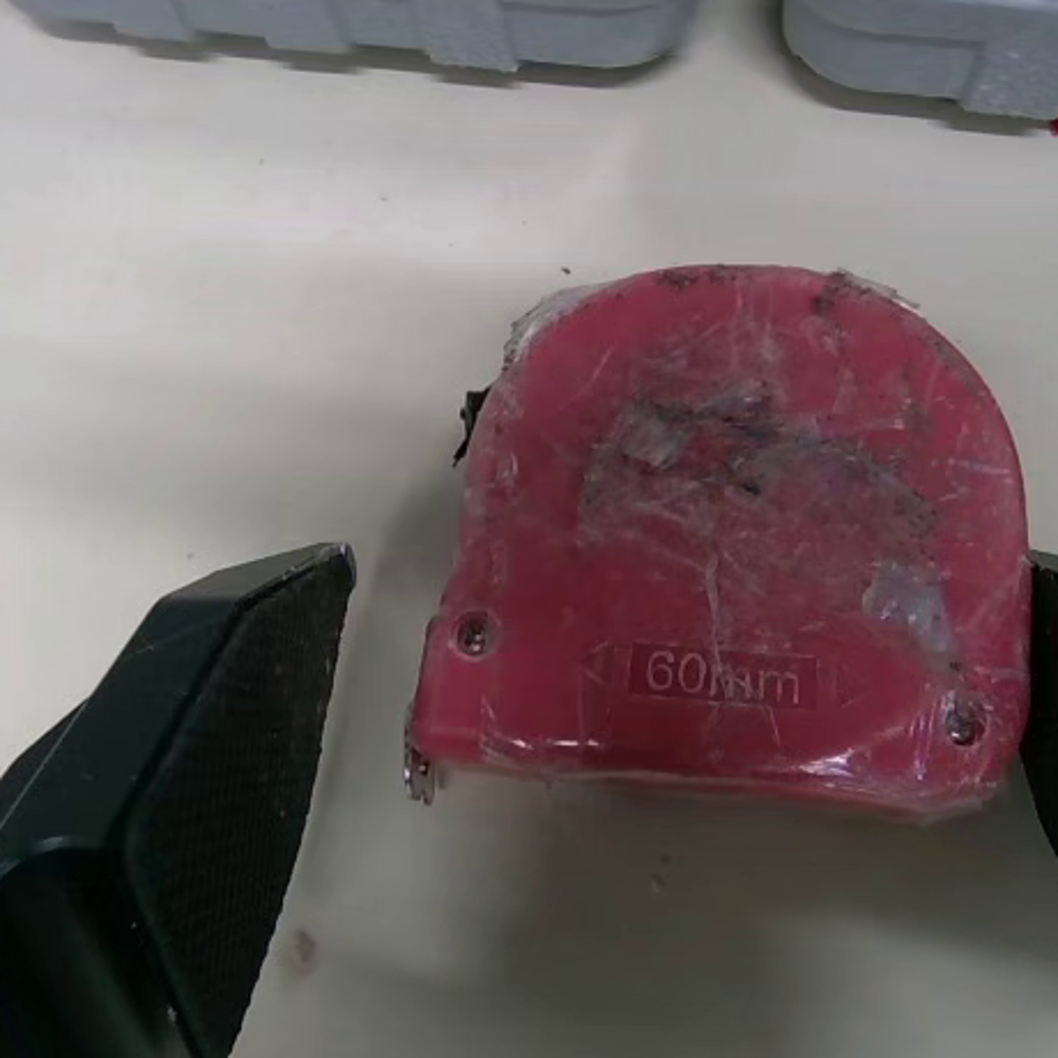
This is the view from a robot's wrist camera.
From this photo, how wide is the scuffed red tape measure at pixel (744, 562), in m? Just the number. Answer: 0.053
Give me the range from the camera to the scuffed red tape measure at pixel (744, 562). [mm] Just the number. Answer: 82
